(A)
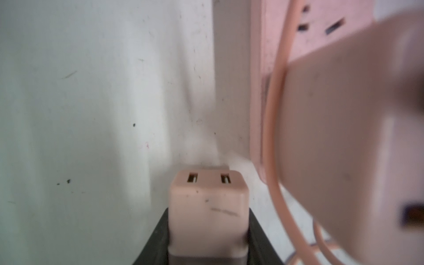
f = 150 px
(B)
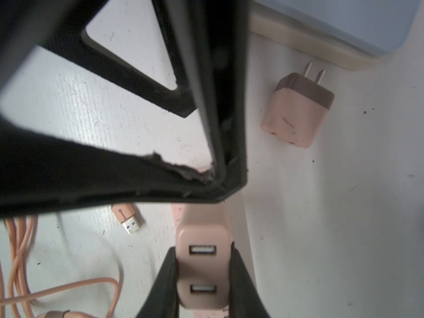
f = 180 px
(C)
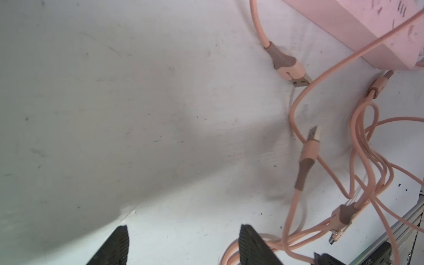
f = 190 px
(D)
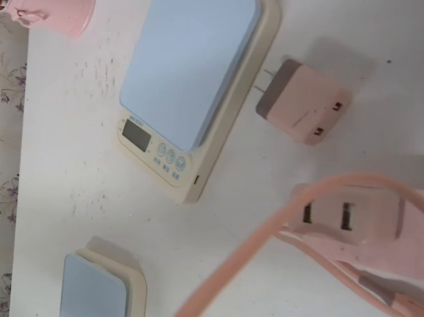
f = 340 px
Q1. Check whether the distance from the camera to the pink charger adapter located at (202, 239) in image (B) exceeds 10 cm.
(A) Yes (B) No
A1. B

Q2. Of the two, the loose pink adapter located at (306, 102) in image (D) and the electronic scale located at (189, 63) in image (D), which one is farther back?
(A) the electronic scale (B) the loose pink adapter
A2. A

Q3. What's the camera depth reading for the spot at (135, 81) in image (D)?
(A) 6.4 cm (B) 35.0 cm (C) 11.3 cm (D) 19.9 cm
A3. B

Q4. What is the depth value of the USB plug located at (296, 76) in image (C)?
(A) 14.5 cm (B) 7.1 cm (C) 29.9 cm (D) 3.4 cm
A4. A

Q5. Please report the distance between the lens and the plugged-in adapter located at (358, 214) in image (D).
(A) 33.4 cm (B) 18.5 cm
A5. B

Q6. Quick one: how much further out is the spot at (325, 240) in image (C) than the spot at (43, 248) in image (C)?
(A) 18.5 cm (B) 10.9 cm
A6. A

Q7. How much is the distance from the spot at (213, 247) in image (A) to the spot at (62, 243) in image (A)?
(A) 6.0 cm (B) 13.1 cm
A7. B

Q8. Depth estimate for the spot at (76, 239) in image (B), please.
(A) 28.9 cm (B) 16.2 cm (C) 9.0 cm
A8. B

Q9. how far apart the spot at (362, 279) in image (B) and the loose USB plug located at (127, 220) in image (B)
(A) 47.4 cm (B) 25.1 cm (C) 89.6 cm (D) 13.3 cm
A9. B

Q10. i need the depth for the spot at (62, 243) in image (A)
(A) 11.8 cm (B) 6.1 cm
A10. A

